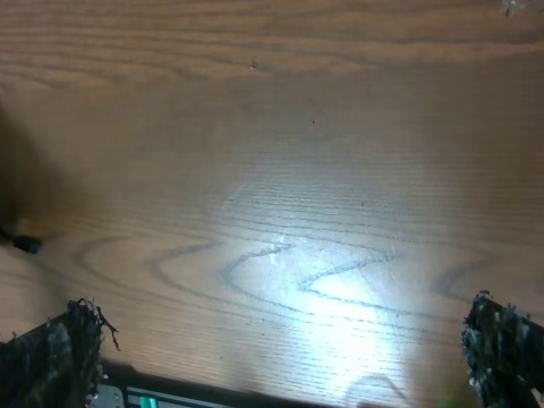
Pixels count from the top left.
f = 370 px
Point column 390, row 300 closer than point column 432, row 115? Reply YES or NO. NO
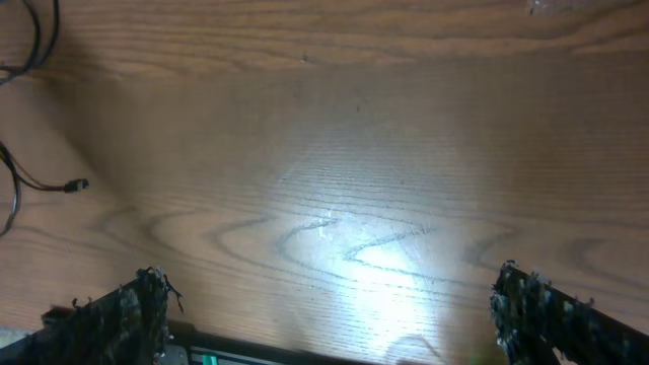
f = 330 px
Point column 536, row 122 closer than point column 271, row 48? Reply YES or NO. YES
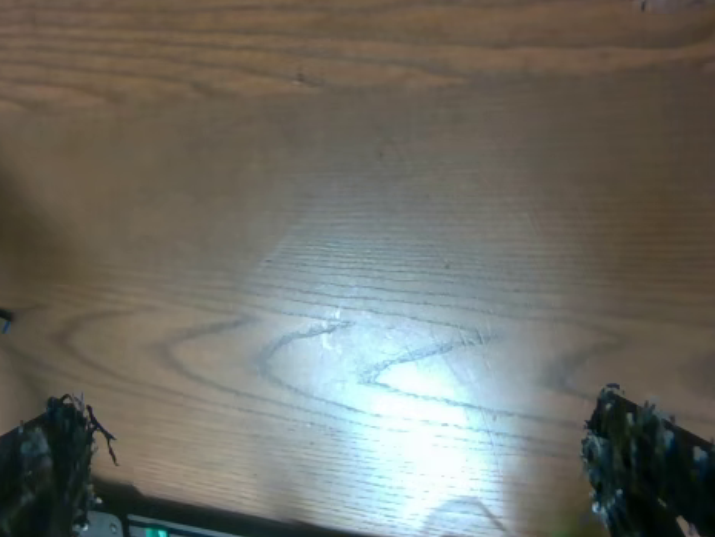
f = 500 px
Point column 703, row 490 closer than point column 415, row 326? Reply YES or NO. YES
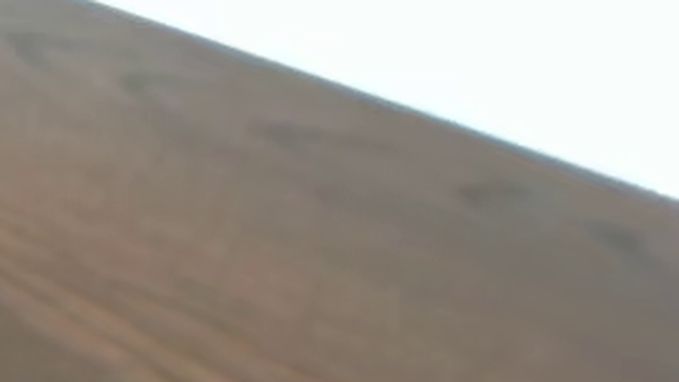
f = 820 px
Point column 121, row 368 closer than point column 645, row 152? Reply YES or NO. YES
